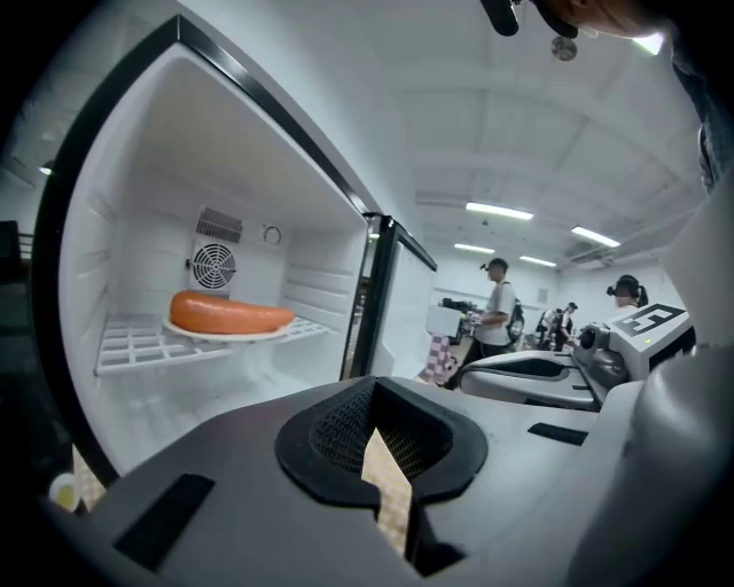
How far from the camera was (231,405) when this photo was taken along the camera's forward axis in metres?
0.240

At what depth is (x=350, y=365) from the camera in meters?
0.365

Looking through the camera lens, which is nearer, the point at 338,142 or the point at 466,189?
the point at 338,142

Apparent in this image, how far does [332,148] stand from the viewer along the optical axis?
121.8 cm

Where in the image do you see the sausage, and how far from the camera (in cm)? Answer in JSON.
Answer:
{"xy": [229, 313], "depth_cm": 17.8}

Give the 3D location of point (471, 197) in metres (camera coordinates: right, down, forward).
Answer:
(2.218, -2.080, 3.250)

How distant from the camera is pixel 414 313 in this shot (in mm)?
546

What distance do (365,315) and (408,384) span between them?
26.4 cm

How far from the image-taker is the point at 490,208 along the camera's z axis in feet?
8.890

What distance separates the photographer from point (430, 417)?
63 mm

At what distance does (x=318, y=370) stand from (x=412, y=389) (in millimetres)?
340

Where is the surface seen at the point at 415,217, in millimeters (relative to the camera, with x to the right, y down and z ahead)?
(1150, -1940, 4239)

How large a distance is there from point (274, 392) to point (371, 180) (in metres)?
2.245

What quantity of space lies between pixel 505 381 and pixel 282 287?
45.8 cm

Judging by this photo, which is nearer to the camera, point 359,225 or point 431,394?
point 431,394

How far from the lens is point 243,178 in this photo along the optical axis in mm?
195

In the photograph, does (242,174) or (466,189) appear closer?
(242,174)

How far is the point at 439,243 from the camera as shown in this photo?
16.781ft
